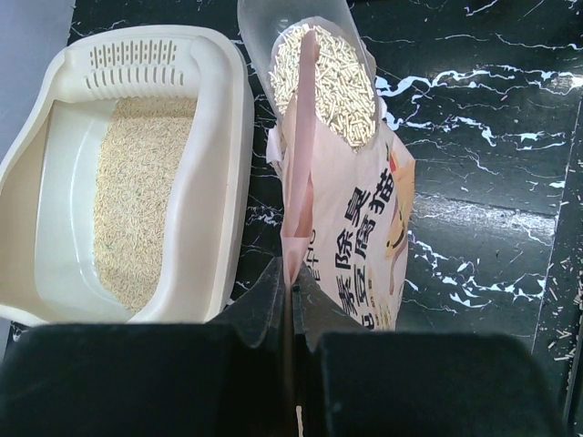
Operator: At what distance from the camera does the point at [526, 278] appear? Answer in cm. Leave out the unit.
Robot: 35.8
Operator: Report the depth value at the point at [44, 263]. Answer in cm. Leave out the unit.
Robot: 45.6
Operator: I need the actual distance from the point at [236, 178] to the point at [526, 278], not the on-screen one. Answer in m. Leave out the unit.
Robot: 0.313
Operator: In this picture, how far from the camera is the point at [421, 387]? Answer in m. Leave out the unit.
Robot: 0.031
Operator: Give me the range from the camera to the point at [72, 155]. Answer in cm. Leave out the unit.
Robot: 48.2
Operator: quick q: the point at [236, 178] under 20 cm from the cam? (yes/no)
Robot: No.
